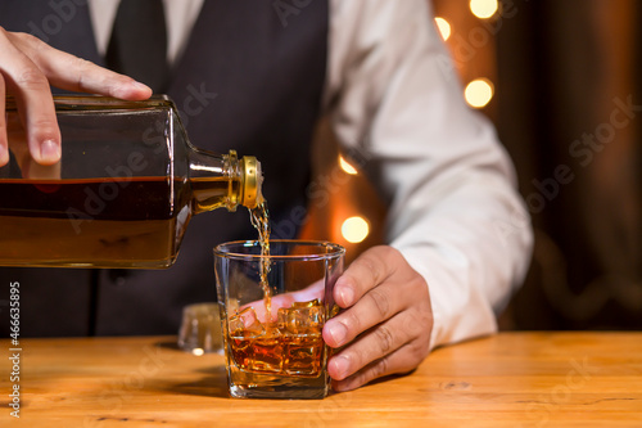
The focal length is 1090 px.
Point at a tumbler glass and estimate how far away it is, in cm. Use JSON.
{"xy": [276, 316], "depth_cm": 64.6}
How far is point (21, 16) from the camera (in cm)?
91.7
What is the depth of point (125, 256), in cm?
65.7
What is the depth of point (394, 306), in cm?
71.1
